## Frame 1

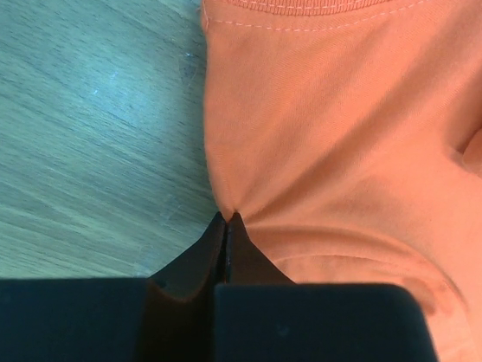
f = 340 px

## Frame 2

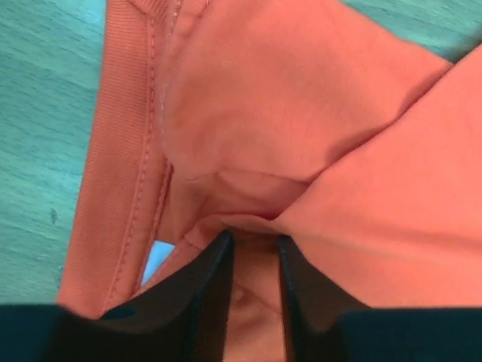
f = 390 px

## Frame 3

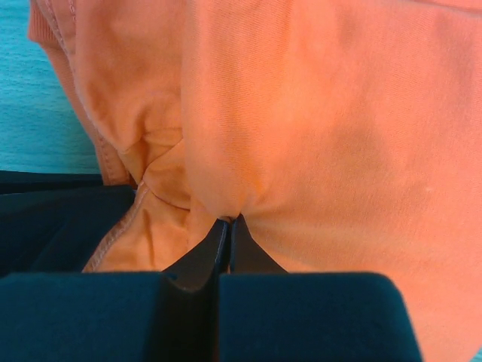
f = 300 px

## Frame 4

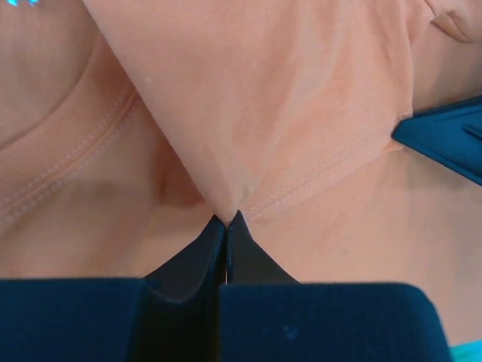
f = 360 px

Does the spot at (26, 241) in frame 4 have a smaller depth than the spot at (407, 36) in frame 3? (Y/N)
N

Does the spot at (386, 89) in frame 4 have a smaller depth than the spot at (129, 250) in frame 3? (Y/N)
N

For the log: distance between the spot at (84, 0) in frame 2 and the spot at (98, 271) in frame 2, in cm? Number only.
9.2

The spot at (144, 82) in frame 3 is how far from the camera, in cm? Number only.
13.0

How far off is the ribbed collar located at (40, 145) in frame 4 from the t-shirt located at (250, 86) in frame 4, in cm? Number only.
9.1

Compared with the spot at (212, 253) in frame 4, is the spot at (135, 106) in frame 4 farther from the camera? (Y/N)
Y

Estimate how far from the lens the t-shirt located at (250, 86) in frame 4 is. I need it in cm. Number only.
16.1

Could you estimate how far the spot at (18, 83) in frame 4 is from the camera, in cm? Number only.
13.4

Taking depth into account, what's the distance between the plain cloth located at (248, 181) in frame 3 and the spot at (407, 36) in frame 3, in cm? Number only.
9.0

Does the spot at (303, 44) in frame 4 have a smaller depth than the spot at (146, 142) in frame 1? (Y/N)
N

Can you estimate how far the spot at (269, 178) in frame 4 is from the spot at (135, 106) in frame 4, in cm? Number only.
7.4

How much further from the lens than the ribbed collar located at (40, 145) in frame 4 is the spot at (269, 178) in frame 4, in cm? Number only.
4.3

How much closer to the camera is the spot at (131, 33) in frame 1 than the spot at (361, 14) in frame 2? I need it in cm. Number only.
2.1

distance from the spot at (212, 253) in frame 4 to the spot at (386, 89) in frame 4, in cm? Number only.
15.3

